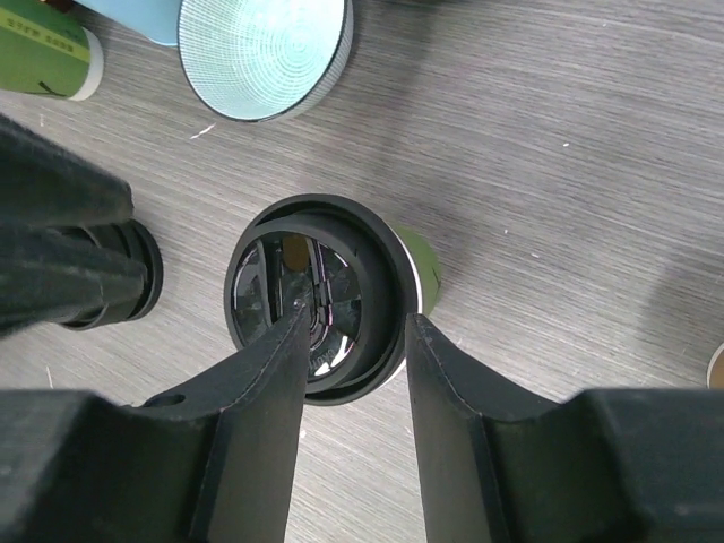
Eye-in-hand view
Q: Please report the distance between the lens and the lid at 341,266.
A: The z-distance from the camera to the lid at 341,266 is 170 mm.
Q: What's nearer the camera in this picture, the point at 479,503 or the point at 454,115?
A: In the depth comparison of the point at 479,503 and the point at 454,115, the closer one is the point at 479,503.
Q: Does the gap between the lens and the point at 640,79 exceed 90 mm?
A: yes
Q: Compared with the point at 396,158, is the point at 588,109 farther from the camera?
A: no
